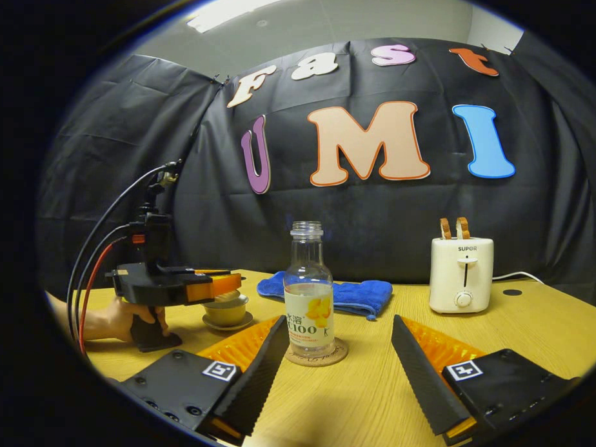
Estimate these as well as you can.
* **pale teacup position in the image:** (226, 311)
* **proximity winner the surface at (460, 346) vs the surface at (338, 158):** the surface at (460, 346)
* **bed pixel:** can't see any bed
